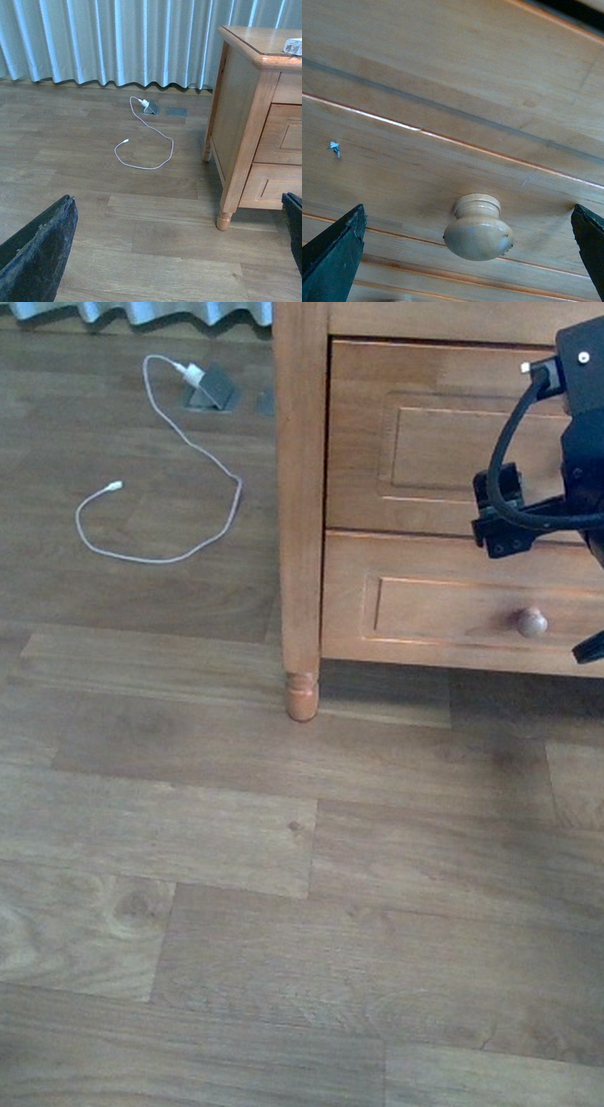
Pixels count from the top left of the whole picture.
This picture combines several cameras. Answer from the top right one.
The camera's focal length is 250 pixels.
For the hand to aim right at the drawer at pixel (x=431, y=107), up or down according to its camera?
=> Up
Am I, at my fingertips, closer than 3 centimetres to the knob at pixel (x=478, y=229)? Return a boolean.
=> True
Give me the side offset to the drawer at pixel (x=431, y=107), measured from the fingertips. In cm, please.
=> 1.1 centimetres left
